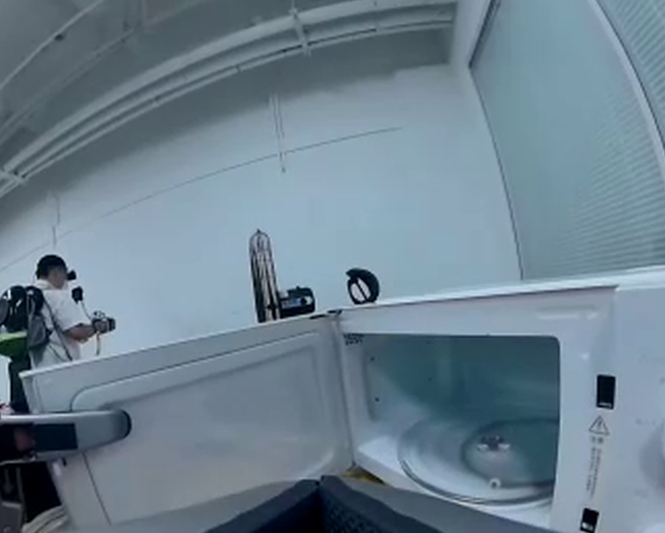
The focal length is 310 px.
[request] I'm trying to figure out how much farther back the point at x=159, y=315 is than the point at x=167, y=507. Any idea? (Unit: m)
[reply] 2.04
[request] What is the distance between the point at x=167, y=507 and the point at x=208, y=167, measured point to point? (Unit: m)
[reply] 2.47
[request] I want the one farther from the camera, the point at x=289, y=424 or the point at x=173, y=128.
[reply] point at x=173, y=128
[request] depth from camera for the point at x=208, y=167
(Unit: m)
[reply] 2.33
[request] What is the distance between the camera and the point at x=383, y=120? (Unit: m)
[reply] 2.14
[request] How far does the camera sit from the point at x=188, y=126? (Unit: m)
[reply] 2.41
